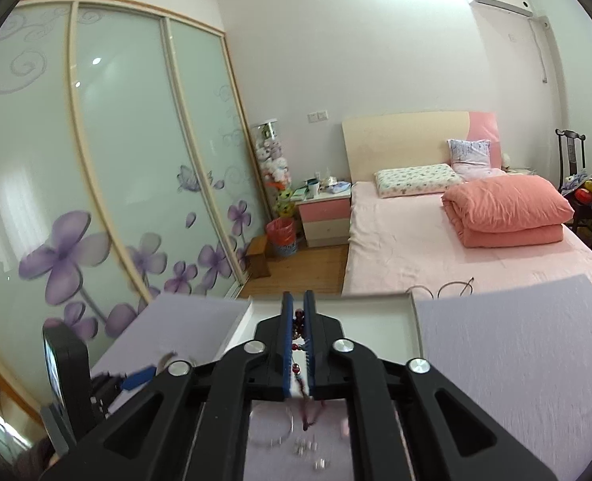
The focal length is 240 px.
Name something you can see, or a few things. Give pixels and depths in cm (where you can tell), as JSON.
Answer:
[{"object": "tray", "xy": [415, 324], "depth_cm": 34.2}, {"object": "dark red bead necklace", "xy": [298, 328]}]

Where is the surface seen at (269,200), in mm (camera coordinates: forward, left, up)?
(2416, 270, 400)

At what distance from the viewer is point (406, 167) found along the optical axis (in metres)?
1.895

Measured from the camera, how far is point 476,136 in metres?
1.566

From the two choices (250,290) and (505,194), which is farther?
(250,290)

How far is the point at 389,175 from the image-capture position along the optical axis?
1.784 m

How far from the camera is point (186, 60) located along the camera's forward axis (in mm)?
1297

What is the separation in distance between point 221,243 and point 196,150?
2.286 feet

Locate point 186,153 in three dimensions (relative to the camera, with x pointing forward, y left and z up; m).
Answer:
(1.418, 0.722, 0.566)

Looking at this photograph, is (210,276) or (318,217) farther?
(318,217)

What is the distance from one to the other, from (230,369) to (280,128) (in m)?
2.303

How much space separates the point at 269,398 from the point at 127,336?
2.080 ft

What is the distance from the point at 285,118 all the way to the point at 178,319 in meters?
2.016

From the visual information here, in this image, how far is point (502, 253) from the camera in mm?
826

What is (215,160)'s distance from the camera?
5.602ft

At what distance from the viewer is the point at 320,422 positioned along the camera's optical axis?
0.848 ft

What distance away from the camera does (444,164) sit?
1.717m

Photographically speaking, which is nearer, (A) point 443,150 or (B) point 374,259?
(B) point 374,259
